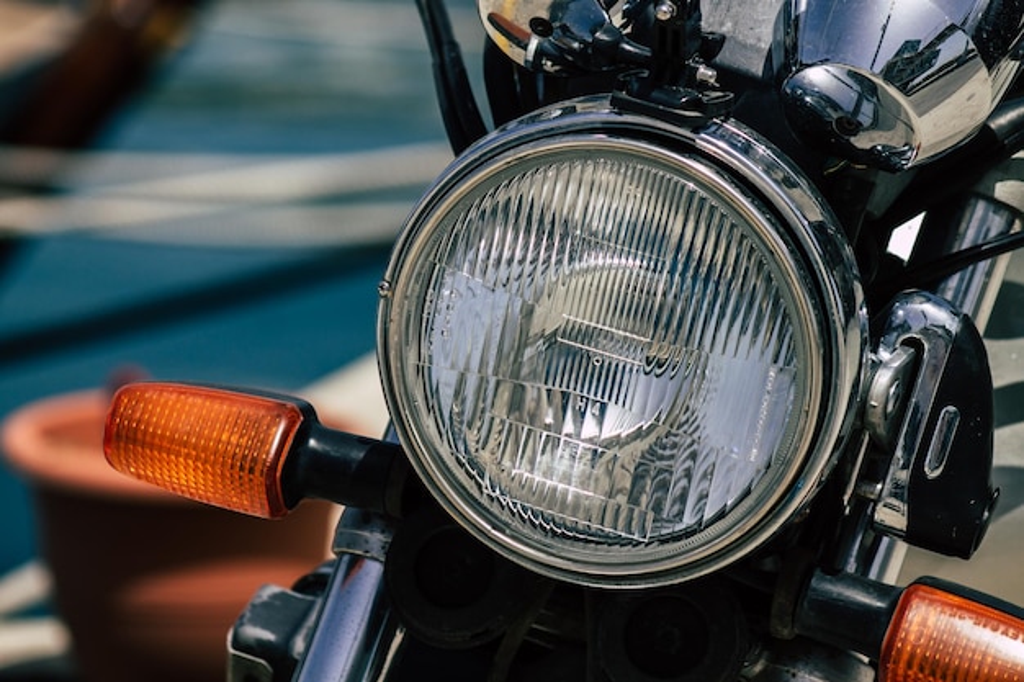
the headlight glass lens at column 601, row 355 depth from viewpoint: 89.7 cm
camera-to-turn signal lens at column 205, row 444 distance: 98.0 cm
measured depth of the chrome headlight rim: 84.3 cm
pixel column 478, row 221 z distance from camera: 89.7 cm
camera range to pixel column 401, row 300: 90.3 cm
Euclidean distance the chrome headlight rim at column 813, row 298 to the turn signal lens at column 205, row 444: 27.6 cm
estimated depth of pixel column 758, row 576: 91.4 cm
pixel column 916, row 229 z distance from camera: 97.8 cm
